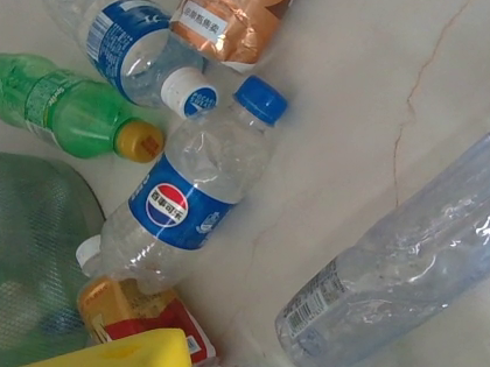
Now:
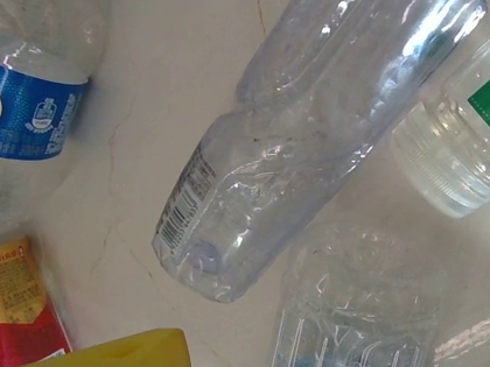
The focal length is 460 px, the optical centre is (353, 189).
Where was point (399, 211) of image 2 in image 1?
[486, 341]
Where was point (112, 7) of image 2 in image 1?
[279, 146]
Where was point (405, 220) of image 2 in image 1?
out of view
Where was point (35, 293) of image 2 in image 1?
hidden
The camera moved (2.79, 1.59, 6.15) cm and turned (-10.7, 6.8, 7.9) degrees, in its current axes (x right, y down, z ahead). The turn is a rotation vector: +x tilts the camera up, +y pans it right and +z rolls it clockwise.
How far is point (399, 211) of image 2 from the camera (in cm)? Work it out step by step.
Same point in image 1: (486, 341)
Lens distortion: small
With the camera's turn undone = (486, 341) rotated by (10.7, -6.8, -7.9) degrees = (437, 233)
Disparity in x = 437 − 399 = 38 px
Pixels from centre = 437 − 353 = 84 px
Depth = (focal length × move right − pixels from centre × move ahead) ÷ disparity = (460 × 2.79 − 84 × 6.15) ÷ 38 = (1283.4 − 516.6) ÷ 38 = 766.8 ÷ 38 = 20.2 cm
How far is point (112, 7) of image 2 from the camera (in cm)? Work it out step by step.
Same point in image 1: (279, 146)
Lens distortion: small
With the camera's turn undone = (279, 146) rotated by (10.7, -6.8, -7.9) degrees = (206, 70)
Disparity in x = 206 − 112 = 94 px
Pixels from centre = 206 − 353 = -147 px
Depth = (focal length × move right − pixels from centre × move ahead) ÷ disparity = (460 × 2.79 − (-147) × 6.15) ÷ 94 = (1283.4 − (-904.05)) ÷ 94 = 2187.45 ÷ 94 = 23.3 cm
